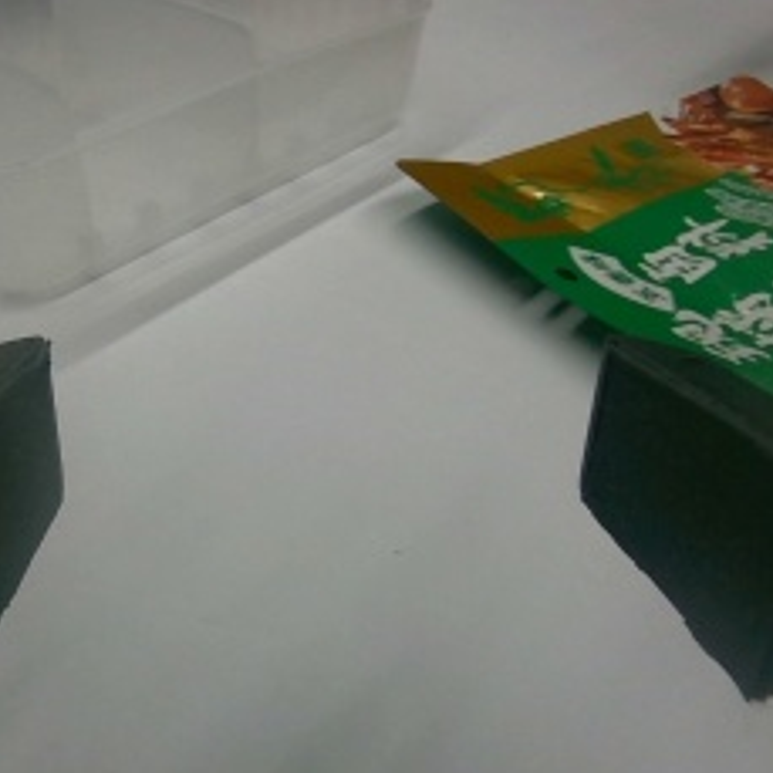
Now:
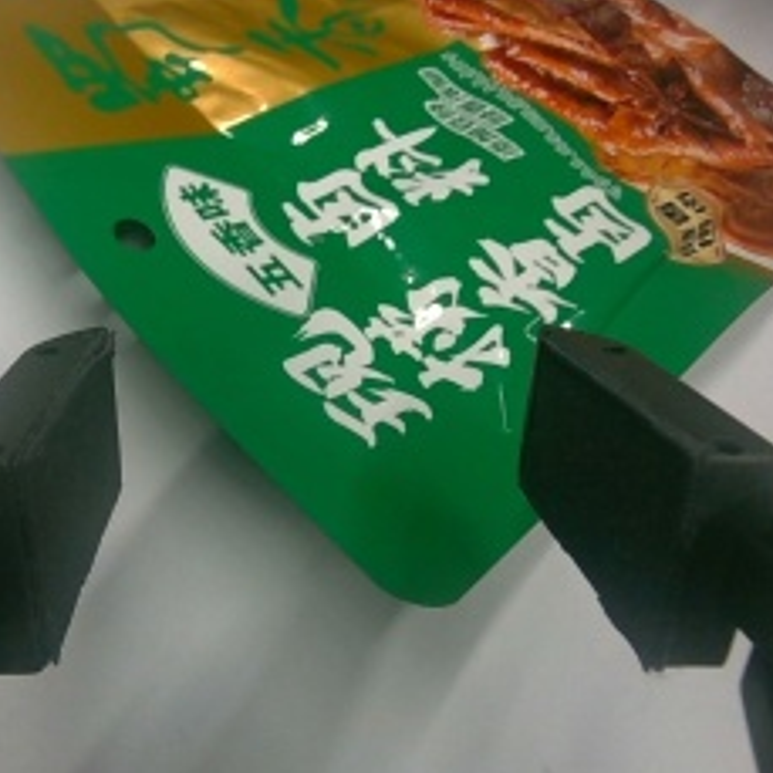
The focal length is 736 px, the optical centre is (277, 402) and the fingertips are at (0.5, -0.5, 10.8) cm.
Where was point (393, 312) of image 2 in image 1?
[727, 313]
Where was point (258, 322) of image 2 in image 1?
[649, 314]
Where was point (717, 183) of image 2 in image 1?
out of view
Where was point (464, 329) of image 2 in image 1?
out of view
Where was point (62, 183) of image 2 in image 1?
[521, 252]
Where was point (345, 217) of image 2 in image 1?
[680, 268]
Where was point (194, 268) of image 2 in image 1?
[604, 290]
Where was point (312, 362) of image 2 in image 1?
[688, 331]
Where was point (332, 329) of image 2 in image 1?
[692, 318]
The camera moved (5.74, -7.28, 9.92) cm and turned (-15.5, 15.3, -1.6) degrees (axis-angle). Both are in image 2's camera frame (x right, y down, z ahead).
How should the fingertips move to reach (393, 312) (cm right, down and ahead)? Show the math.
In image 1: (727, 313)
Lens distortion: small
Without the rotation = (727, 313) rotated by (15.5, -15.3, 1.6) degrees = (514, 131)
Disparity in y = 131 − 312 = -181 px
Pixels from centre = 131 − 402 = -271 px
Depth = (focal length × move down − pixels from centre × move ahead) / disparity = (736 × (-7.28) − (-271) × 9.92) / (-181) = (-5358.08 − (-2688.32)) / (-181) = -2669.76 / (-181) = 14.8 cm
Right of the camera = (x − centre x) × depth / focal length = (393 − 277) × 14.8 / 736 = 2.3 cm
Down from the camera = (y − centre y) × depth / focal length = (312 − 402) × 14.8 / 736 = -1.8 cm
From the fingertips = (right, down, depth) − fingertips = (2.3, -1.8, 14.8) − (0.5, -0.5, 10.8) = (1.8, -1.3, 4.0) cm
Would closing now pinch that exact spot? no
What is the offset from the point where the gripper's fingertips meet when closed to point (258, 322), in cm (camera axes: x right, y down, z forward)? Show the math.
In image 1: (649, 314)
Lens distortion: small
Without the rotation = (649, 314) rotated by (15.5, -15.3, 1.6) degrees = (447, 126)
Disparity in y = 126 − 322 = -196 px
Pixels from centre = 126 − 402 = -276 px
Depth = (focal length × move down − pixels from centre × move ahead) / disparity = (736 × (-7.28) − (-276) × 9.92) / (-196) = (-5358.08 − (-2737.92)) / (-196) = -2620.16 / (-196) = 13.4 cm
Right of the camera = (x − centre x) × depth / focal length = (258 − 277) × 13.4 / 736 = -0.3 cm
Down from the camera = (y − centre y) × depth / focal length = (322 − 402) × 13.4 / 736 = -1.5 cm
From the fingertips = (right, down, depth) − fingertips = (-0.3, -1.5, 13.4) − (0.5, -0.5, 10.8) = (-0.8, -1.0, 2.6) cm
Would closing now pinch that exact spot? no
